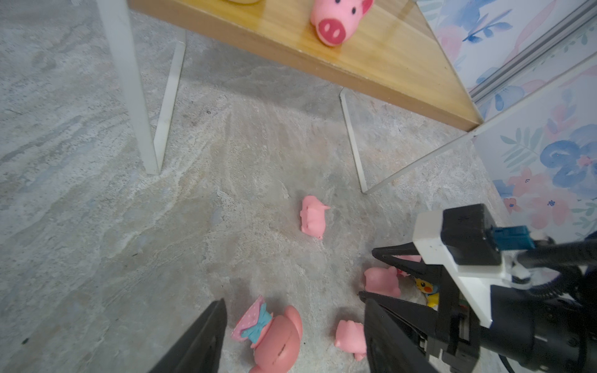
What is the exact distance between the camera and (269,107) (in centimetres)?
31.8

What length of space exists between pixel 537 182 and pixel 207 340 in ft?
2.594

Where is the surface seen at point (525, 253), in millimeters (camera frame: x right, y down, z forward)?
(153, 39, 137)

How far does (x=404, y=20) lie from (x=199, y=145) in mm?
263

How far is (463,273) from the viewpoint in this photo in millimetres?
150

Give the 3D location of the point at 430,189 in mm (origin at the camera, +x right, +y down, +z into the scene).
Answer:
(272, 0, 415)

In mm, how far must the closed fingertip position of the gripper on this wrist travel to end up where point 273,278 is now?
135

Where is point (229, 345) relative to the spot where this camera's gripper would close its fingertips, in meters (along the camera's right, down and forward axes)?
(-0.057, 0.078, 0.089)

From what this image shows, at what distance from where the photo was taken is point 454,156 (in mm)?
513

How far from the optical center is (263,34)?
0.113 metres

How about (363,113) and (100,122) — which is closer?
(100,122)

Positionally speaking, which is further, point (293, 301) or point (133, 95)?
point (293, 301)

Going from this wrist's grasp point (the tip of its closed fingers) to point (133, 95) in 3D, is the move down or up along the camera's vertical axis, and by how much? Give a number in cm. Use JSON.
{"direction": "up", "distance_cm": 10.6}

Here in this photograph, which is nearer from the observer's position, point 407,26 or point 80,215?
point 80,215

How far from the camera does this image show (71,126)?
201 mm

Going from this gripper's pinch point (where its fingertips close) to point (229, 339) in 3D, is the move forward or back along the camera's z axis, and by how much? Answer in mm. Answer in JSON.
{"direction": "forward", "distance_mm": 90}

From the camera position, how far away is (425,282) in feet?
0.897

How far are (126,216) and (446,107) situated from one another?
29.9cm

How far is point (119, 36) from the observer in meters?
0.102

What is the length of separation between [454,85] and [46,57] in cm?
42.2

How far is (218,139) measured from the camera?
26.0 centimetres

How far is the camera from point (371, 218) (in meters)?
0.316

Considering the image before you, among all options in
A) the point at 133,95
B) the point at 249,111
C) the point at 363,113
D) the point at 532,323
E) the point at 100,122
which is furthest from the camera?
the point at 363,113

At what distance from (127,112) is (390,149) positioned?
415 mm

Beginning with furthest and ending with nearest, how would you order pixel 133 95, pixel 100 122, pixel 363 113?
pixel 363 113 > pixel 100 122 > pixel 133 95

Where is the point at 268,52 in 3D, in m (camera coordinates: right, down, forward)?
(-0.015, -0.074, 0.119)

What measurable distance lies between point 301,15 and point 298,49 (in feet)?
0.118
